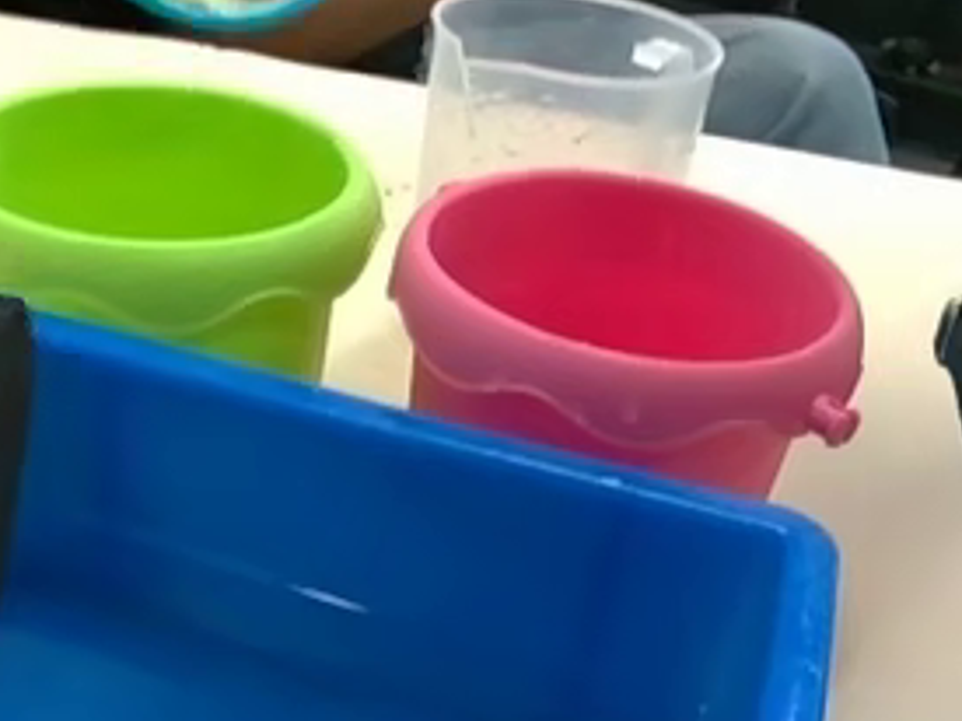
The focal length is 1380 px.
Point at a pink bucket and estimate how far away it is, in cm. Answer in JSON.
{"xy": [631, 320], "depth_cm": 39.1}
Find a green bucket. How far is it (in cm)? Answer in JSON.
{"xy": [243, 250], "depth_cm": 32.0}
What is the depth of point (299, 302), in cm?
33.2
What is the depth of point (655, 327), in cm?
38.9
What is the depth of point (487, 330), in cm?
30.2
